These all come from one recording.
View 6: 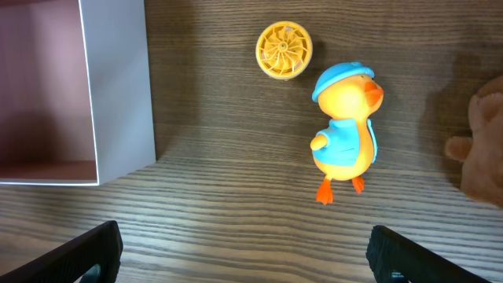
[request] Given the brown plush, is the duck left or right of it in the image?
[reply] left
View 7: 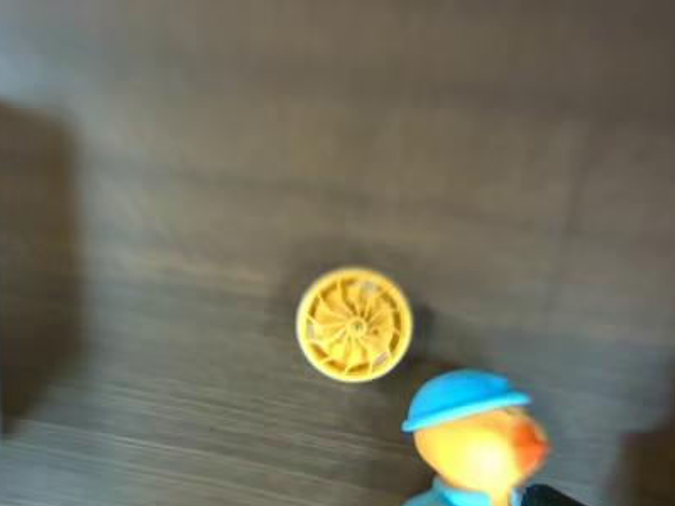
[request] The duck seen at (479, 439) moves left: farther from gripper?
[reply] nope
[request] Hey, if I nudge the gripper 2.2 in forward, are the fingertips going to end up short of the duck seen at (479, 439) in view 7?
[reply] yep
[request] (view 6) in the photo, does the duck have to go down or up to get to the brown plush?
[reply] down
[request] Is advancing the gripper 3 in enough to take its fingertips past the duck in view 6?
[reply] nope
